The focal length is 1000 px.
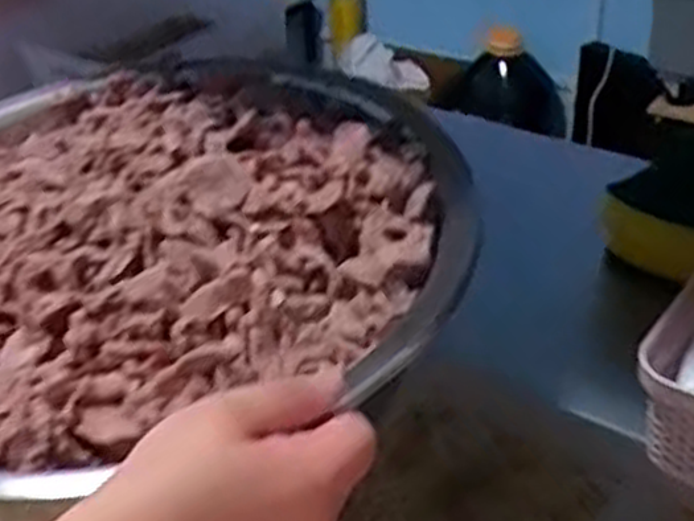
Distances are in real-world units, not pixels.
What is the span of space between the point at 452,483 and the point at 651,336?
35.1 centimetres

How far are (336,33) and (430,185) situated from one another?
7.372 ft

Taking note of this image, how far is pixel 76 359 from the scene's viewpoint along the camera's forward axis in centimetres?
46.4

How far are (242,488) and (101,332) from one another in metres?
0.139

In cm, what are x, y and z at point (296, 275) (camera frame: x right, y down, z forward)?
(-2.6, 0.8, 51.2)

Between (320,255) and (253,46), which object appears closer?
(320,255)

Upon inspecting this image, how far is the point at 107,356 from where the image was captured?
0.467 m

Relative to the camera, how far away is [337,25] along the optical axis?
2.721 meters

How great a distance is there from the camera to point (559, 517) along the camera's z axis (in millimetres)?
783

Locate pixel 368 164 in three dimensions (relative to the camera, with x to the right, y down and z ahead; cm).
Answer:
(1.1, -5.4, 56.5)

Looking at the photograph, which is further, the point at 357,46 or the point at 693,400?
the point at 357,46

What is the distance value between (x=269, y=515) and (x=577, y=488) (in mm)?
480

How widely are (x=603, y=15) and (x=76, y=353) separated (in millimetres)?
2175

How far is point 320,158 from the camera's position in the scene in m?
0.564

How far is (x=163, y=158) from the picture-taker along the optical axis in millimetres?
535

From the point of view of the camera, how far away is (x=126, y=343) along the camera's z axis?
1.543 ft

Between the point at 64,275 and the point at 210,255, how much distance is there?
78mm

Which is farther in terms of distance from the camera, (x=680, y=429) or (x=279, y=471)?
(x=680, y=429)

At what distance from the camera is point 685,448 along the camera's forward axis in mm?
513

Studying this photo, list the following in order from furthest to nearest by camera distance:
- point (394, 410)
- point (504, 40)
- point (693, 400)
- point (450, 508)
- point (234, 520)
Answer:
point (504, 40) → point (394, 410) → point (450, 508) → point (693, 400) → point (234, 520)

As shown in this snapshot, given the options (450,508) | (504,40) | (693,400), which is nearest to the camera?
(693,400)

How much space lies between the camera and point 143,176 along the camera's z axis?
533 millimetres

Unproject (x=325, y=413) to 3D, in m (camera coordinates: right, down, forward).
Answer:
(-0.009, 0.062, 0.409)
